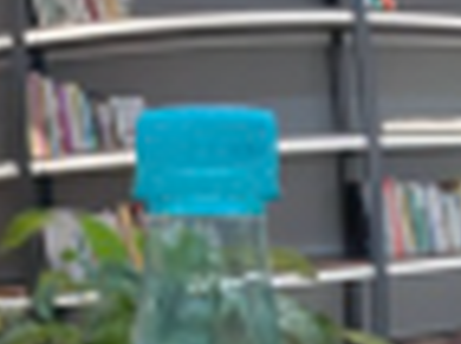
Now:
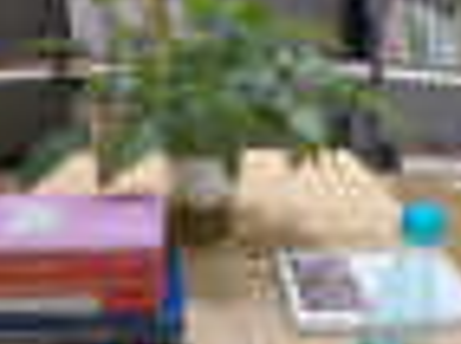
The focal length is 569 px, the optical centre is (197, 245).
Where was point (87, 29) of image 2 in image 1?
[63, 254]
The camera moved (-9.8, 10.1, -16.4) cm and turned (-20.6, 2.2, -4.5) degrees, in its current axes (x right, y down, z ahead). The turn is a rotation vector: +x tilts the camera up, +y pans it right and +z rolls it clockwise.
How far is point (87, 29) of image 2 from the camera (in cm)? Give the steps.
Same point in image 1: (63, 254)
Lens distortion: too large to triangulate
Estimated depth ~ 186.2 cm
